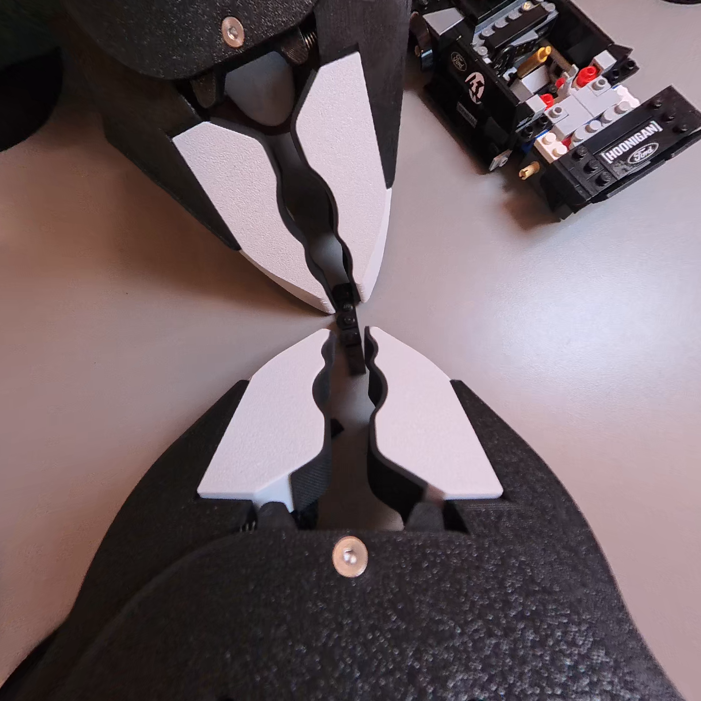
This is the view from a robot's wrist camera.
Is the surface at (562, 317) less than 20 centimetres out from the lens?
yes
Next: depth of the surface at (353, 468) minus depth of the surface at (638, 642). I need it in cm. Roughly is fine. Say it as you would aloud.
eleven centimetres
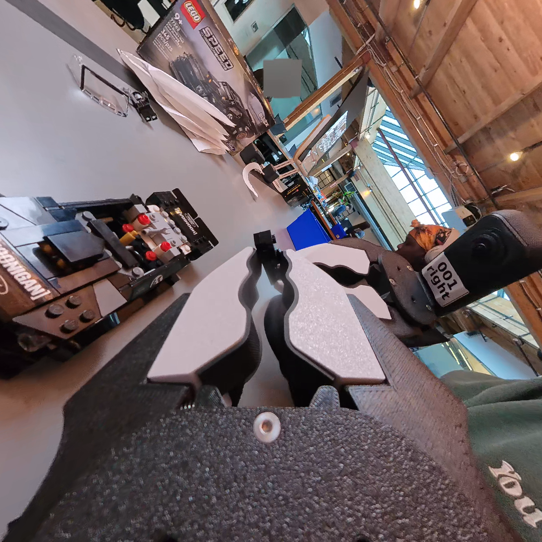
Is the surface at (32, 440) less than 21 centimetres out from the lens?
yes
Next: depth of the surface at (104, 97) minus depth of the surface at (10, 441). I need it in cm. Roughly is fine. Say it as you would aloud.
sixteen centimetres
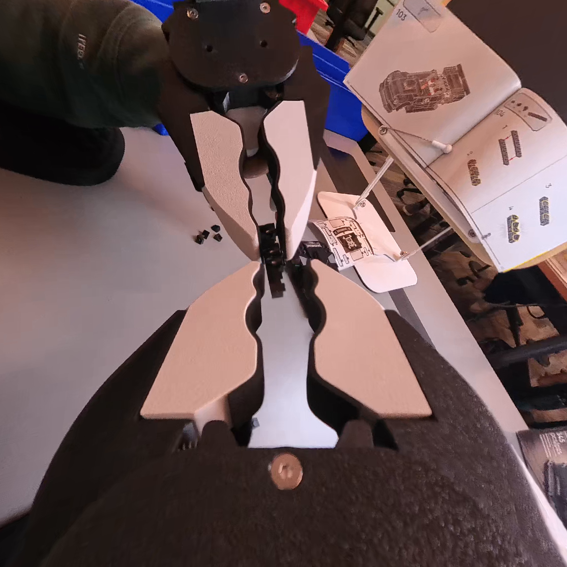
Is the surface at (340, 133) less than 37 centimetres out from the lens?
no
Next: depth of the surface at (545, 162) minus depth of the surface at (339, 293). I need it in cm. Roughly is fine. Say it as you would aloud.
twenty centimetres
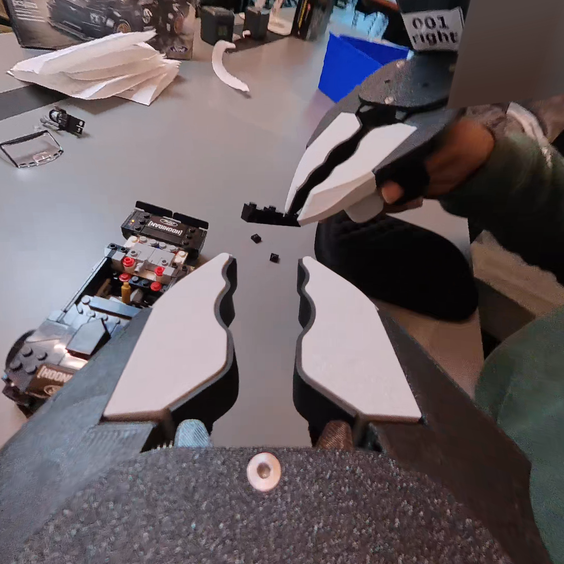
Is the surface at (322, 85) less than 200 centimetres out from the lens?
yes
